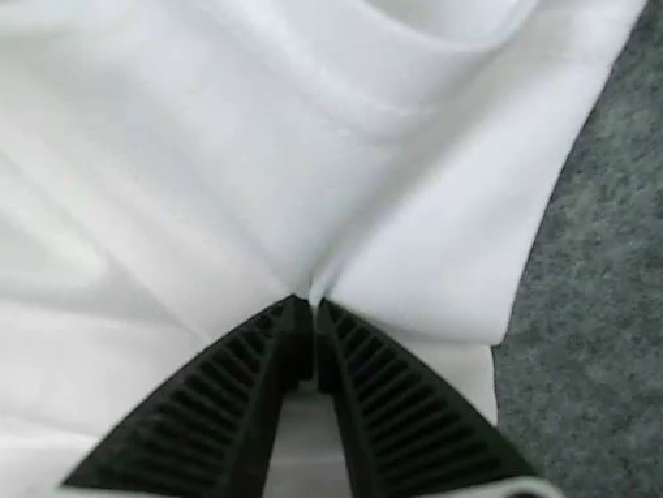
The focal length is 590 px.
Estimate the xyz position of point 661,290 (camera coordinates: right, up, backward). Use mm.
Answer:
(68, -8, -121)

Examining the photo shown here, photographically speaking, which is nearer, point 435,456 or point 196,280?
point 435,456

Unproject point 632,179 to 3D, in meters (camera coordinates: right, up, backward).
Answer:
(0.057, 0.013, -0.111)

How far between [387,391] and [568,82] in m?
0.061

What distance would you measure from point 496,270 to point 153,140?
0.226ft

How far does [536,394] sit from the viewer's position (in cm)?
13.1

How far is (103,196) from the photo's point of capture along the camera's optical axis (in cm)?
11.2

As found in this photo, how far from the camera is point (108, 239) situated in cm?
11.4

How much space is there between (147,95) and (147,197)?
19 millimetres

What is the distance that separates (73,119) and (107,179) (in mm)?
12

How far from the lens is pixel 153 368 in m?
0.127

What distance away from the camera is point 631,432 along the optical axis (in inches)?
5.34

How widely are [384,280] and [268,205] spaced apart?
0.027m

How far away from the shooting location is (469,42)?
97 millimetres

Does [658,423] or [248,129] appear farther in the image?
[658,423]

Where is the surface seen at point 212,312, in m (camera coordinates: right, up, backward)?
(-0.024, -0.013, -0.122)

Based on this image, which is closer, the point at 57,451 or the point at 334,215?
the point at 334,215

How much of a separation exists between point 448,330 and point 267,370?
0.038 meters

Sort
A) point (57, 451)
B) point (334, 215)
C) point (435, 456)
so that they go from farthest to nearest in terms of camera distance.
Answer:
point (57, 451) → point (334, 215) → point (435, 456)

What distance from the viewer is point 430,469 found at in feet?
0.281

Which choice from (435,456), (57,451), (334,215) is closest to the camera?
(435,456)

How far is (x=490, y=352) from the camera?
0.125 metres

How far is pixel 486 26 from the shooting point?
96mm
